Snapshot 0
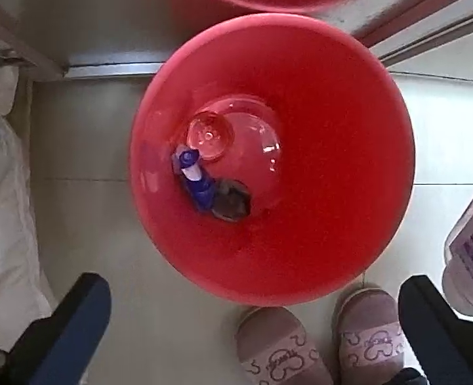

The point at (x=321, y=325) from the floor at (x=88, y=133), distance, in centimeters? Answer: ~40.7 centimetres
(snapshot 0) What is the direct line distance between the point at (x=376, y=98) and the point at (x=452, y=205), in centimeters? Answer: ~33.9 centimetres
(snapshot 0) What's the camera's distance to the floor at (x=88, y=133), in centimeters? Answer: ~46.1 centimetres
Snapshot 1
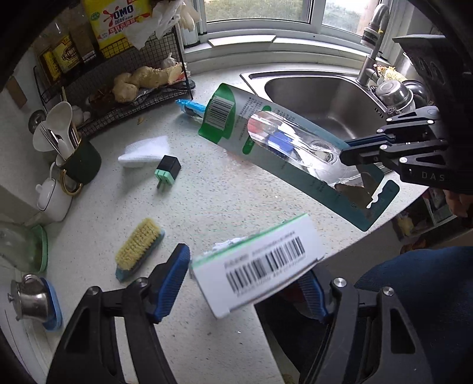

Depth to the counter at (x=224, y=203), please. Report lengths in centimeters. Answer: ~27.1 centimetres
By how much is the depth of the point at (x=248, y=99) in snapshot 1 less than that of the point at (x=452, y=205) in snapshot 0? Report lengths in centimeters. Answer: 38.7 centimetres
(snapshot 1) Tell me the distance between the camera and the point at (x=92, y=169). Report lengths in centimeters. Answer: ~28.4 centimetres
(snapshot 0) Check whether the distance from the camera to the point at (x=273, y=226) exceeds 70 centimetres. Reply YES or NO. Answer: NO
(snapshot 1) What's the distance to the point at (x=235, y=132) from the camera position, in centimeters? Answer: ~16.5 centimetres
